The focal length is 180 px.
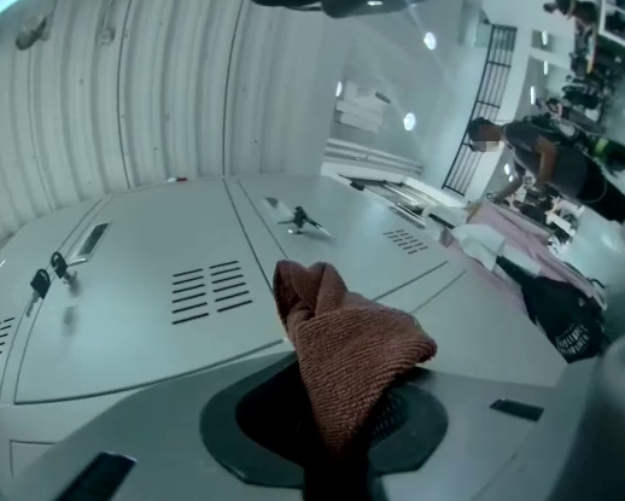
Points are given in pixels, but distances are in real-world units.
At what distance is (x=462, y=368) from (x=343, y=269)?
162 mm

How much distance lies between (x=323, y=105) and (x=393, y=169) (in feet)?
11.00

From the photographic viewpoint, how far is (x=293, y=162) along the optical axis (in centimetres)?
136.7

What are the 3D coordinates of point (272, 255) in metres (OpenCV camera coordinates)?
(-0.049, 0.006, 0.219)

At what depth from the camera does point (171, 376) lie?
0.09 meters

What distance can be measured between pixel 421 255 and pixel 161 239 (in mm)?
399

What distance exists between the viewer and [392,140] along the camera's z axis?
336.9cm

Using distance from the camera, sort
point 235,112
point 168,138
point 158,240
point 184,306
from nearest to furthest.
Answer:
point 184,306, point 158,240, point 168,138, point 235,112

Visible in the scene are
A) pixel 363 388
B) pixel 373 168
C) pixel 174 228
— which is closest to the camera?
pixel 363 388

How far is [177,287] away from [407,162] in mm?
4968

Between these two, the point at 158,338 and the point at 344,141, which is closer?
the point at 158,338

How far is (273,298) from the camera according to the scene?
16.4 centimetres

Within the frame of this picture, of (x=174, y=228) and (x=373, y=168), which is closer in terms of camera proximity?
(x=174, y=228)

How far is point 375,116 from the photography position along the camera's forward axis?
2887 mm

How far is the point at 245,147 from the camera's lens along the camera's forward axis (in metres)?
1.26

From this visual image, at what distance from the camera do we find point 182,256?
195mm

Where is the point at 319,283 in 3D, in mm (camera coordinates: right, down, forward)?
(4, 19, 106)

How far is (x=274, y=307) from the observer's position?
6.12 inches

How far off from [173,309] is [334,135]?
339.8cm

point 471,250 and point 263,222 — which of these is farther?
point 471,250

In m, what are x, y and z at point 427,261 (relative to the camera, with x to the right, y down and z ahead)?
(0.182, 0.015, 0.259)

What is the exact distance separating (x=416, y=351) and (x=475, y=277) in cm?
29.7

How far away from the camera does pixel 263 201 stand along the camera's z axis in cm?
37.9
